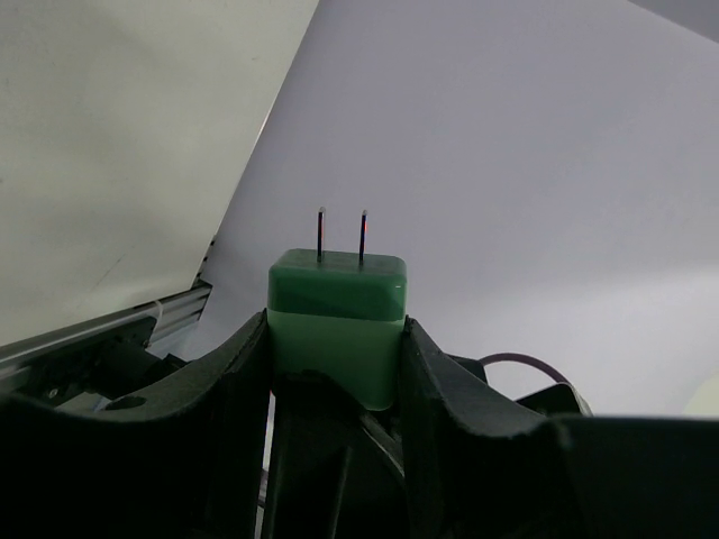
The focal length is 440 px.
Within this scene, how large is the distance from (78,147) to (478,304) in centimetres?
60.7

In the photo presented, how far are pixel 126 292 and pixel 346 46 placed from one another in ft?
1.684

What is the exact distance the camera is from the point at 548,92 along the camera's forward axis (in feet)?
2.303

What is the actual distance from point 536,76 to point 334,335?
0.721m

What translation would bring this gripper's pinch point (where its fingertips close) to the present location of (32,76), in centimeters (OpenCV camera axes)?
(-19.2, -13.6, 11.5)

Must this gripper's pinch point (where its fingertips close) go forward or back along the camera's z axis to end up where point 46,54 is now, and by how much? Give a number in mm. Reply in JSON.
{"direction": "forward", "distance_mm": 116}

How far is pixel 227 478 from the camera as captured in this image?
0.091 m

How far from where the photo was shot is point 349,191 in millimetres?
741

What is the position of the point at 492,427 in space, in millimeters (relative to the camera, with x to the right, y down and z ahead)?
(19, 22, 61)

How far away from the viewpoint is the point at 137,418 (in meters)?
0.061

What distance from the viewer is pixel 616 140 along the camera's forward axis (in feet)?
2.299

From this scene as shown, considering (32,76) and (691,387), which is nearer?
(32,76)

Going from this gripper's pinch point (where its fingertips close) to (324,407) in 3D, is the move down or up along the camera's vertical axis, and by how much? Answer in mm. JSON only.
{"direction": "down", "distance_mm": 23}

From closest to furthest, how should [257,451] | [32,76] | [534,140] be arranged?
[257,451] → [32,76] → [534,140]

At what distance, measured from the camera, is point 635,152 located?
0.700 m

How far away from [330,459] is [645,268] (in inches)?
29.63

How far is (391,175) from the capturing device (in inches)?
28.88

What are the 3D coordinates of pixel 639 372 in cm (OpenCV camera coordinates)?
(47.8, 16.9, 73.7)

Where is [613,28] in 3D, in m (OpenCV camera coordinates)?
(0.404, -0.385, 0.685)

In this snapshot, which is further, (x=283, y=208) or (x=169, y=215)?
(x=283, y=208)

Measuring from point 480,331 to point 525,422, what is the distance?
2.335 ft

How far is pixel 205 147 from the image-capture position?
51.6cm

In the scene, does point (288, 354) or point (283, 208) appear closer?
point (288, 354)

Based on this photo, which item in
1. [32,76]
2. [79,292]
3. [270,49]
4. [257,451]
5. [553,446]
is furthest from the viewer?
[270,49]

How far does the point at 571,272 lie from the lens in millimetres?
727

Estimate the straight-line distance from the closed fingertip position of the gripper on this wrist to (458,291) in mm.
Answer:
621

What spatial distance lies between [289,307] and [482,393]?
6.6 cm
